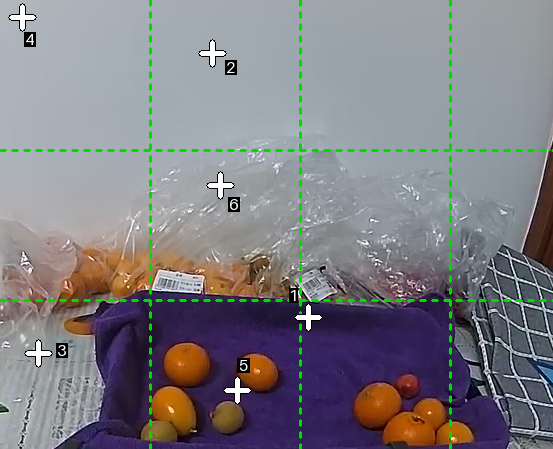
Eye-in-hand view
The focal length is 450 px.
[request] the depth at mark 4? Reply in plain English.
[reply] Its depth is about 44.2 cm.
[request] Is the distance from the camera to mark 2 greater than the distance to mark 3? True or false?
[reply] true
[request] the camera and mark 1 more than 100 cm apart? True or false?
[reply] false
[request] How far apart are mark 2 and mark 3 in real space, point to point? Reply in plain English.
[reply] Straight line: 39.8 cm.
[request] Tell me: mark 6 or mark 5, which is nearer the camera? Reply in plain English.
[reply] Mark 5, I think.
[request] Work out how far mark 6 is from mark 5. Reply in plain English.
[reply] Best guess: 26.1 cm.
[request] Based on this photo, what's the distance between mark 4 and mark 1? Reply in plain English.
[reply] My estimate is 49.7 cm.
